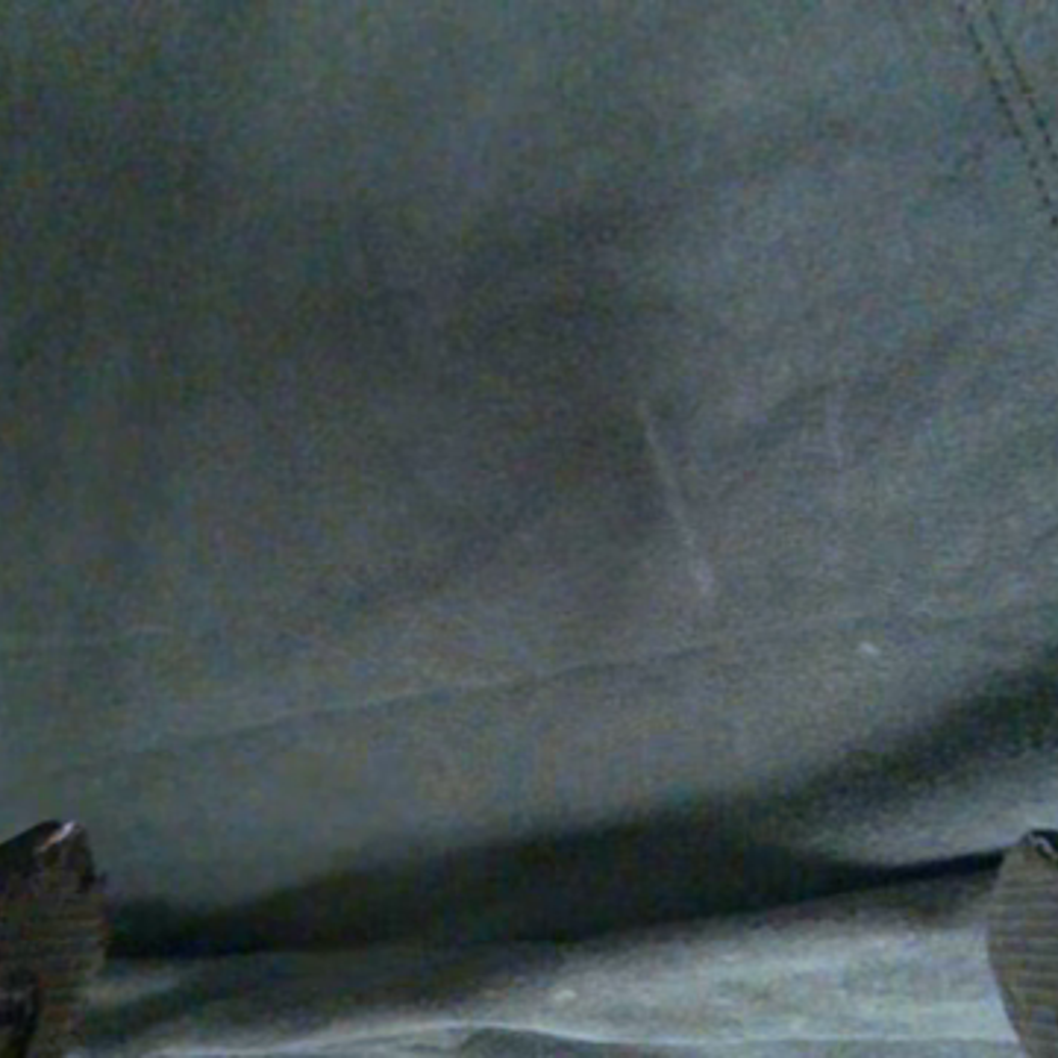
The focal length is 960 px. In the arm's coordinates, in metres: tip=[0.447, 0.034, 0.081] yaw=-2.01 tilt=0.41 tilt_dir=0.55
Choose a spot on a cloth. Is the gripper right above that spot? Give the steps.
Cloth: at (518, 465)
Going straight down, the gripper lands at: (713, 621)
Error right in the image ≈ -0.038 m
Error up in the image ≈ 0.027 m
Image right, in the arm's axes = (cos(yaw), sin(yaw)) = (cos(-2.01), sin(-2.01)) = (-0.425, -0.905)
Image up, in the arm's axes = (-sin(yaw), cos(yaw)) = (0.905, -0.425)
Move = error right × image right + error up × image up = -0.038 × (-0.425, -0.905) + 0.027 × (0.905, -0.425) = (0.041, 0.023) m
Goal = tip + move = (0.447, 0.034) + (0.041, 0.023) = (0.488, 0.057) m
Distance to move = √(0.041² + 0.023²) = 0.047 m
Lined up (within 0.02 m)? 0.047 ≥ 0.02, so no
